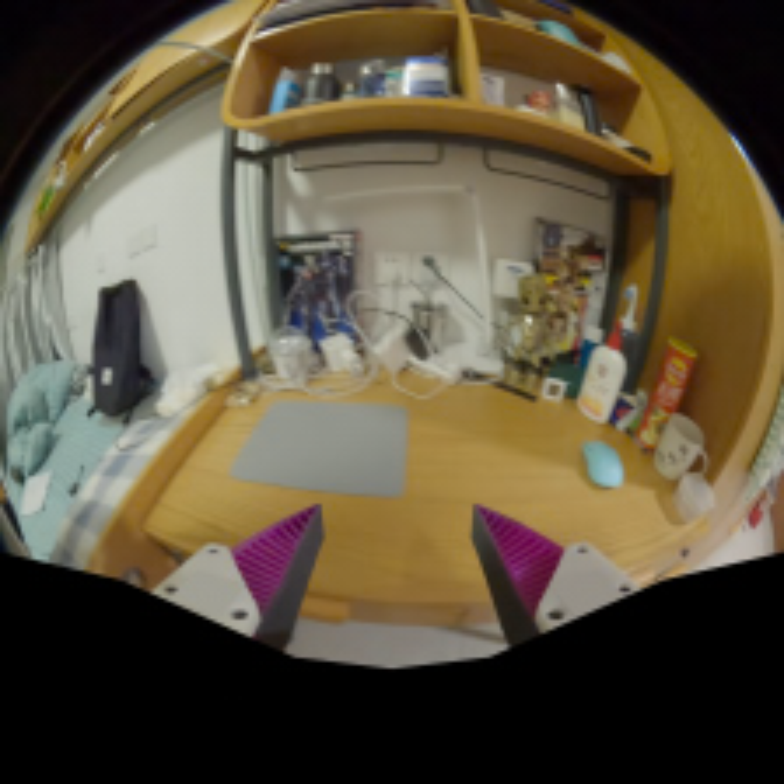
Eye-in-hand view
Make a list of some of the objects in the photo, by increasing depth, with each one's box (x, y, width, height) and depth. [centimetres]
- blue computer mouse: [581, 441, 42, 45], 38.2 cm
- gray mouse pad: [231, 402, 179, 95], 46.9 cm
- white glue bottle: [578, 326, 48, 98], 47.6 cm
- gold robot figurine: [504, 273, 60, 126], 61.7 cm

